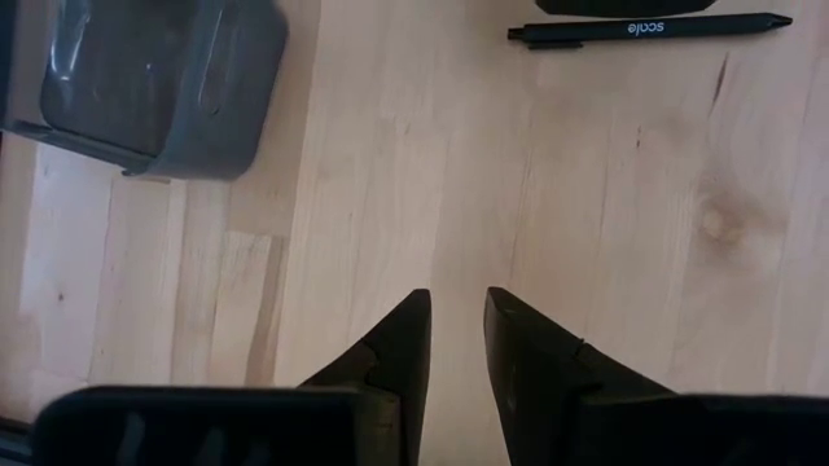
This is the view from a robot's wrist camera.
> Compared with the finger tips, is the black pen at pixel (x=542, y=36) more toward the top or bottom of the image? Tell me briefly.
The black pen at pixel (x=542, y=36) is closer to the top edge than the finger tips.
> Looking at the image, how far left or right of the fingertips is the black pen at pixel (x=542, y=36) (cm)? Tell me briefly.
For the black pen: 6.0 cm to the right.
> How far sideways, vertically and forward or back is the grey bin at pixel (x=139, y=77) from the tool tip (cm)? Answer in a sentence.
Travel 20.4 cm to the left, 6.2 cm up and 21.1 cm forward.
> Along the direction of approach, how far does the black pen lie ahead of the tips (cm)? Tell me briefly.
16.5 cm ahead.
